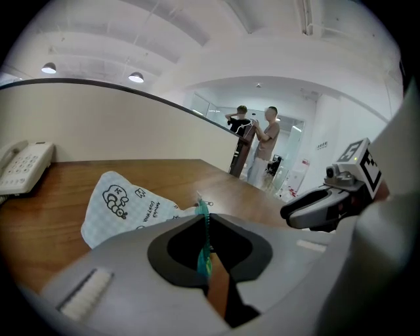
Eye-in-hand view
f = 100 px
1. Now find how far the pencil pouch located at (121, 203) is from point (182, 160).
~41.6 centimeters.
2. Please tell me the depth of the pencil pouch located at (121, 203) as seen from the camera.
~11.7 centimeters.
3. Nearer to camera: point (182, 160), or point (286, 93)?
Point (182, 160).
